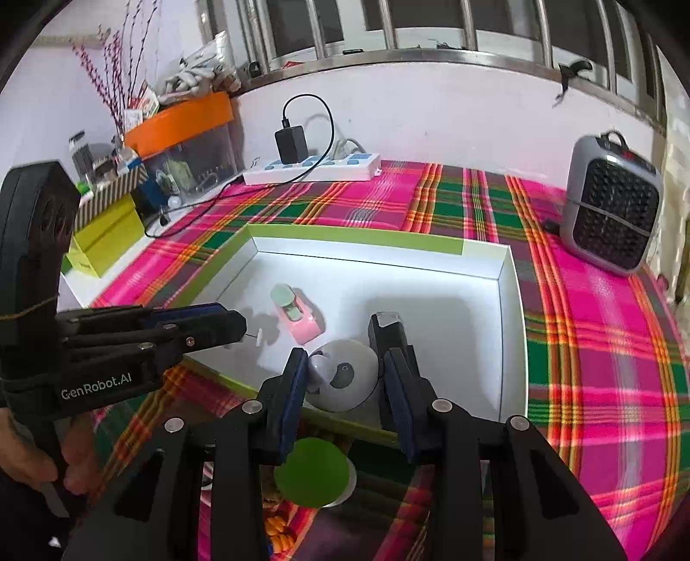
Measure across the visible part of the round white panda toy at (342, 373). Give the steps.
True span ≈ 3.5 cm
Endpoints: (339, 412), (346, 339)
Apparent span = √((346 − 339)² + (412 − 339)²) = 73 px
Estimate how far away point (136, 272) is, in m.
0.31
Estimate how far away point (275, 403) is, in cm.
8.2
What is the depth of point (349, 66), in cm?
35.8
